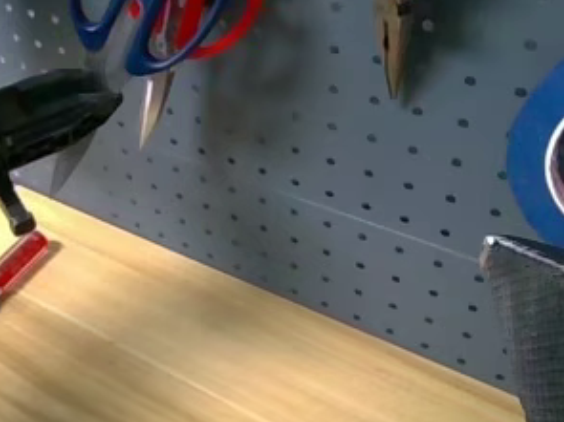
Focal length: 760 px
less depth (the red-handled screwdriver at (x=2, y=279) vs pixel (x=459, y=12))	Pixel (x=459, y=12)
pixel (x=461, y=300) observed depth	50.4 cm
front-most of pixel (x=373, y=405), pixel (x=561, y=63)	Pixel (x=561, y=63)
